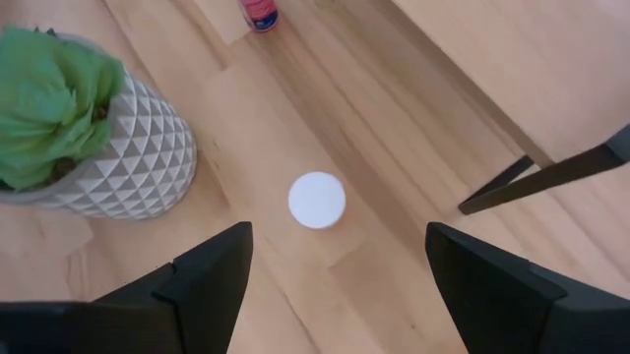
the white-capped bottle near (317, 200) width: 4.5cm
measured depth of the white-capped bottle near (317, 200): 25.0cm
farther from camera (the potted plant near (84, 139) vs the shelf leg near (546, 171)): the potted plant
the potted plant near (84, 139) → the white-capped bottle near (317, 200) length: 15.8cm
